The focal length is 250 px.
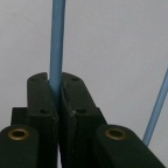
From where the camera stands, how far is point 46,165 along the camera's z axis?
8.2 centimetres

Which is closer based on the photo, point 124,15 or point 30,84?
point 30,84

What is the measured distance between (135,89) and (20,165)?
267 millimetres

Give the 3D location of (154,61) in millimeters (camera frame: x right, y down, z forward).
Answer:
(81, -27, 327)

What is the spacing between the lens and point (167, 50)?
13.05 inches

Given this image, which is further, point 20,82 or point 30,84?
point 20,82

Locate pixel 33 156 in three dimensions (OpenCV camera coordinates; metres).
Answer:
(-0.013, 0.018, 0.062)

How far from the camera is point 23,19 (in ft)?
1.236

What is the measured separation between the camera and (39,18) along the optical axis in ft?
1.229

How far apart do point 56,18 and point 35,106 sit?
33mm

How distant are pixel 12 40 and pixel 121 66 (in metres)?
0.161

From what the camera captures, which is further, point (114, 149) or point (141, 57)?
point (141, 57)

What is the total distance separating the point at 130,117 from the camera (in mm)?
303

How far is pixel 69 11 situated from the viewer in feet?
1.225

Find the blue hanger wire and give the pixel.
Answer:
[59, 9]

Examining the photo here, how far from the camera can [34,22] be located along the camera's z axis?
0.371 meters

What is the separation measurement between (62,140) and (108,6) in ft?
1.015

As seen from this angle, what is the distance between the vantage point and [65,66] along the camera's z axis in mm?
337
